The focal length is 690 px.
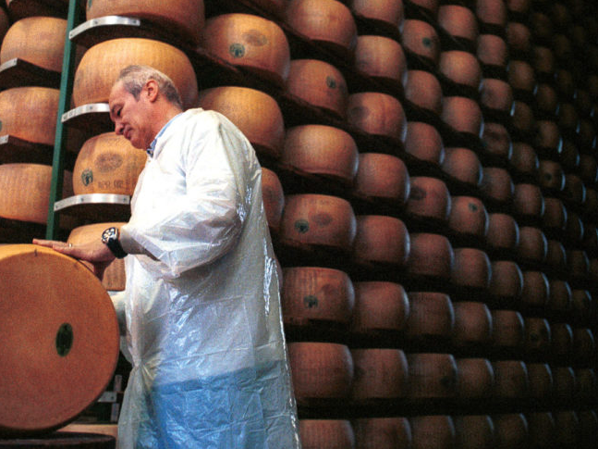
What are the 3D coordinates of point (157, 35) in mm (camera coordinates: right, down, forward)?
(-474, -632, 2317)

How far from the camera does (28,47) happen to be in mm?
2582

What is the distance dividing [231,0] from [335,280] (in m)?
1.17

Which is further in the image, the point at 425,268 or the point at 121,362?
the point at 425,268

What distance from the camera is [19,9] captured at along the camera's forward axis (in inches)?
108

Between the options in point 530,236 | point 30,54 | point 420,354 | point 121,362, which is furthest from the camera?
point 530,236

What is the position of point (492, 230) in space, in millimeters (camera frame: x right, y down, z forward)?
(1147, 33, 4056)

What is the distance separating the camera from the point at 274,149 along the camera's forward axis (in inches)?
103

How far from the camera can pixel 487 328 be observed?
3668 mm

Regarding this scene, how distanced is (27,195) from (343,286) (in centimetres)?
124

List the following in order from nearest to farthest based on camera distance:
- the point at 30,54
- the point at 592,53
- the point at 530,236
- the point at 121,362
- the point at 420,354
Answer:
the point at 121,362 < the point at 30,54 < the point at 420,354 < the point at 530,236 < the point at 592,53

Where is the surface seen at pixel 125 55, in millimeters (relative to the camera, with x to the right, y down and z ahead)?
(-547, -533, 2179)

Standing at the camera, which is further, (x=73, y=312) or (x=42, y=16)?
(x=42, y=16)

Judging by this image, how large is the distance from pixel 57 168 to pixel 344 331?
1.29 meters

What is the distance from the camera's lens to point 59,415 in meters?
1.14

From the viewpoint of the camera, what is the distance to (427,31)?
3.82 m

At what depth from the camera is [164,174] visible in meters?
1.43

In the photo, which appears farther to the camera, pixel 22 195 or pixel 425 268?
pixel 425 268

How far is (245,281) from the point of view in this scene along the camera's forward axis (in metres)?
1.35

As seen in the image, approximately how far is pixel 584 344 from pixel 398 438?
2.41 metres

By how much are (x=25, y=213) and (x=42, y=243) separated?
4.21 feet

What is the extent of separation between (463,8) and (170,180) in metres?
3.32

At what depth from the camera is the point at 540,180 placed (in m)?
4.64
